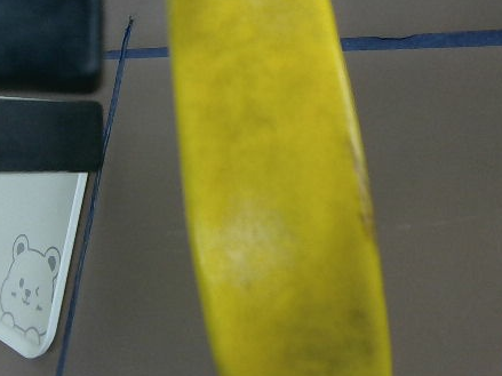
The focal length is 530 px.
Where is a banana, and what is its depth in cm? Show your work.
Position in the image: (279, 210)
Opposite edges: (179, 148), (357, 122)
Size in pixels = sqrt((357 - 179)^2 + (148 - 122)^2) = 180 px
Physical size: about 3.7 cm
Depth = focal length * physical size / size in pixels = 530 * 3.7 / 180 = 10.9 cm
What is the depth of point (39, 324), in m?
0.55
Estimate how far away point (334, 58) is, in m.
0.11
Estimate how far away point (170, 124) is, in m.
0.49
